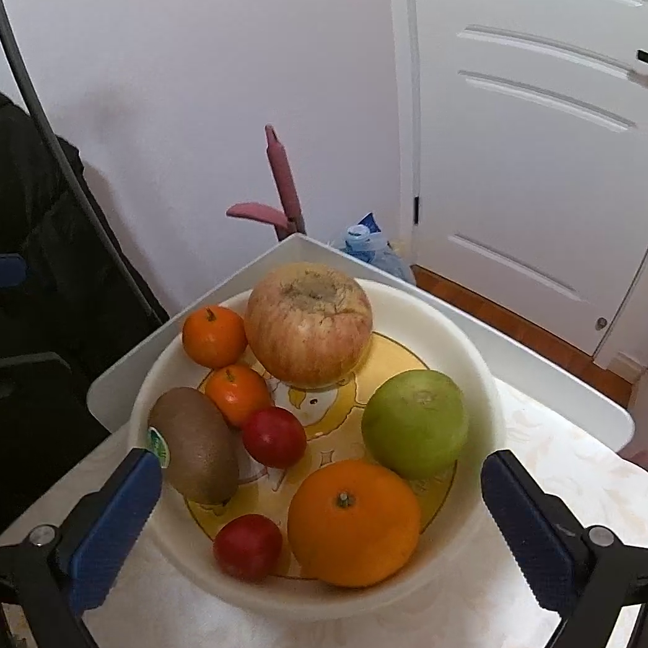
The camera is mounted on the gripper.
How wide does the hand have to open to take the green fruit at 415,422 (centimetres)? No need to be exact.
5 cm.
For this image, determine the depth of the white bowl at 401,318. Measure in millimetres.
232 mm.
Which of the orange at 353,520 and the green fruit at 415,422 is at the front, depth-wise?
The orange.
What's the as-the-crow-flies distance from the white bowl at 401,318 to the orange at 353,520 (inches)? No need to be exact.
5 in.
